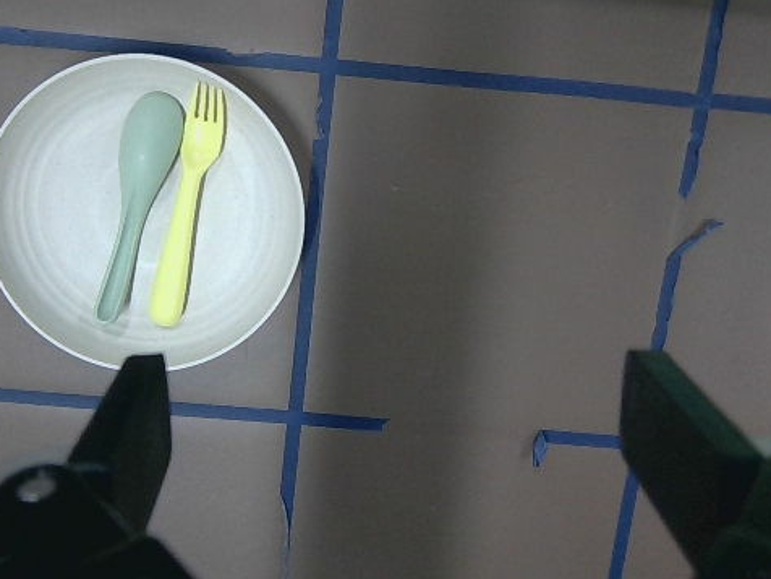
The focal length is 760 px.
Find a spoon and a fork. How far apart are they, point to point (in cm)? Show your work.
Spoon: pixel (151, 138), depth ≈ 47.4 cm
Fork: pixel (204, 119), depth ≈ 46.4 cm
Difference in the image plane ≈ 3.7 cm
Depth difference = 47.4 - 46.4 = 1.0 cm
Distance = √(difference in the image plane² + depth difference²) = √(3.7² + 1.0²) = 3.8 cm
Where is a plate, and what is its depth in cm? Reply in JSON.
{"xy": [51, 182], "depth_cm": 48.5}
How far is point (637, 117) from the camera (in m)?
0.483
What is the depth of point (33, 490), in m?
0.098
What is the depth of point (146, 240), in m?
0.496
